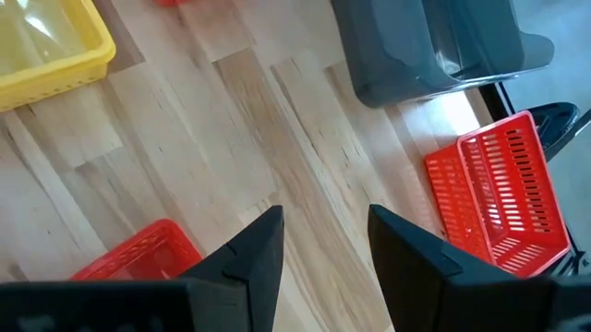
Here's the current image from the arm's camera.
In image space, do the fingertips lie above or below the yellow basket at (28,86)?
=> below
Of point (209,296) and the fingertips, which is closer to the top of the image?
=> the fingertips
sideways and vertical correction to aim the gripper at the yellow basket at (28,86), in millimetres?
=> 154 left, then 41 up
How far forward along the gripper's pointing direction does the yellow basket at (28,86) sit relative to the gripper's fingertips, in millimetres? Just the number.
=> 66
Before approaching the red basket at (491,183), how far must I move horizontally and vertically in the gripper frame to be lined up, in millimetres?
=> 217 right, then 86 down
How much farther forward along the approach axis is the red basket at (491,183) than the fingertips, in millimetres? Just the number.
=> 226
